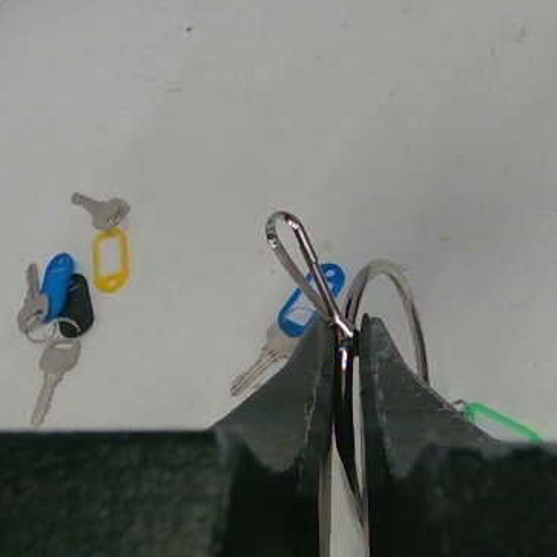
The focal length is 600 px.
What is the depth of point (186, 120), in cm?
44.2
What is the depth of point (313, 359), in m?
0.111
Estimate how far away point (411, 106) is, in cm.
40.0
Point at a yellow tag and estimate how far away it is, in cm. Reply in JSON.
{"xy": [109, 283], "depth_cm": 37.4}
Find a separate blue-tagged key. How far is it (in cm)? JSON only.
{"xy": [54, 289], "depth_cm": 37.6}
